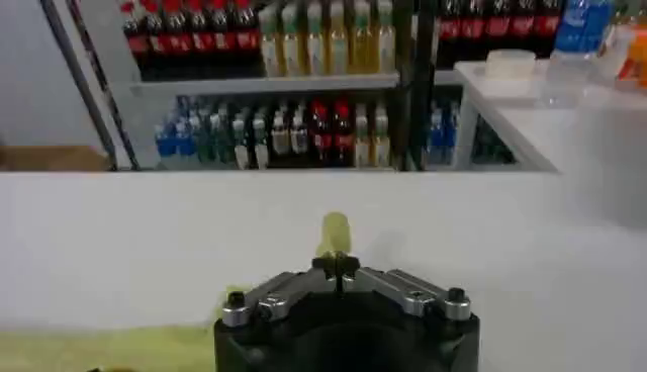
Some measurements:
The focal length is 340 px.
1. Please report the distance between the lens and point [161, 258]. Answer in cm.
31.3 centimeters
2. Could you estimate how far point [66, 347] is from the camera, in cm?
23.9 centimeters
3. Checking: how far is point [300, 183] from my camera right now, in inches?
16.2 inches
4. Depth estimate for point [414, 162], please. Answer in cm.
107.9 centimeters
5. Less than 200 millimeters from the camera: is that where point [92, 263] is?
no
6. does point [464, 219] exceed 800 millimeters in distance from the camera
no
